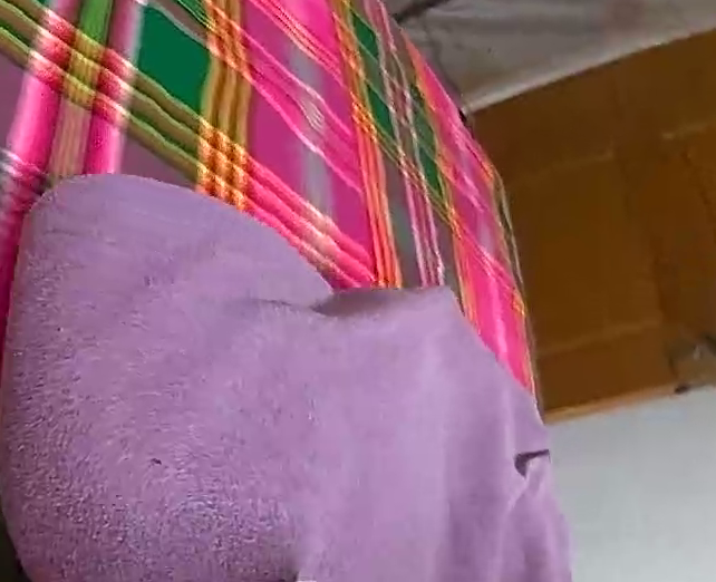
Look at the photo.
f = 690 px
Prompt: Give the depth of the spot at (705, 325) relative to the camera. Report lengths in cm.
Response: 123.3 centimeters

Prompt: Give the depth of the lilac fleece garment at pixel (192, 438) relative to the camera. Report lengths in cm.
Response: 12.7 centimeters

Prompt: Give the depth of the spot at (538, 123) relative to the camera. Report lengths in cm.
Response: 186.1 centimeters

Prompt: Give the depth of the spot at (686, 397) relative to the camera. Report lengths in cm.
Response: 139.4 centimeters

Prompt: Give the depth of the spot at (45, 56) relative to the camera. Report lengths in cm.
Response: 19.6 centimeters

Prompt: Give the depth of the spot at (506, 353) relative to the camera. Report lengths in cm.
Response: 56.2 centimeters

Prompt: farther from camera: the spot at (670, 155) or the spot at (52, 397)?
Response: the spot at (670, 155)

